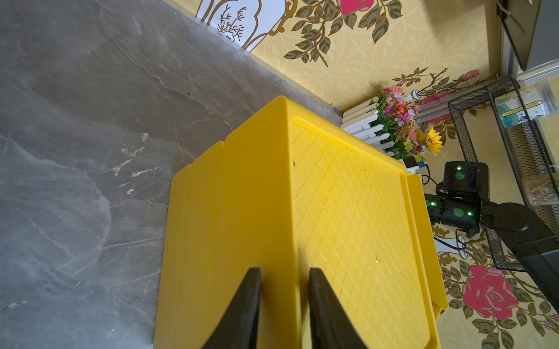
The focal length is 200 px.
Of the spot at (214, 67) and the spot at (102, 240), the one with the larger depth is the spot at (214, 67).
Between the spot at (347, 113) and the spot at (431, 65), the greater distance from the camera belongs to the spot at (347, 113).
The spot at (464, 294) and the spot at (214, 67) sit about 35 inches from each other.
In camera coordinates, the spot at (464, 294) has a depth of 23 inches.
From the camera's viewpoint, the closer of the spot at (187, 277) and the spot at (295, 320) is the spot at (295, 320).
